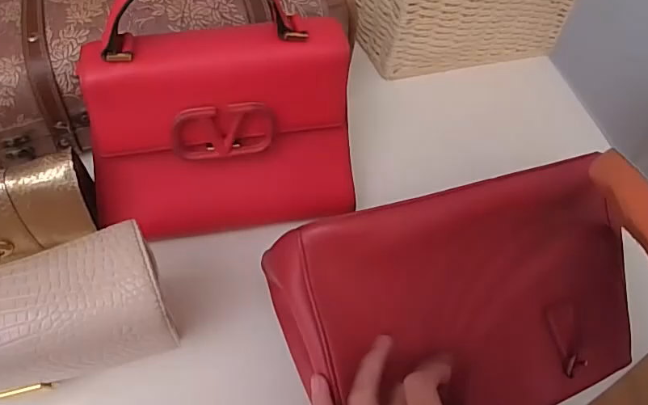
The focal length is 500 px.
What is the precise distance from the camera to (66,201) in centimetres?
29.5

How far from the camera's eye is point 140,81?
29.6 centimetres

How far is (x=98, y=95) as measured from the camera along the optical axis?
0.965ft

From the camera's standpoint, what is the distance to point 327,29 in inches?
12.99

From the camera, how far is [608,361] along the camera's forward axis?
1.156ft

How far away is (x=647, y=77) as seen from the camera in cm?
165.0

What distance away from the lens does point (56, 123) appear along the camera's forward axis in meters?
0.36

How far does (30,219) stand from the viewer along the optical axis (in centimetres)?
29.3

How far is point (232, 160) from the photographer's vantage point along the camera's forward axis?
35.6 cm
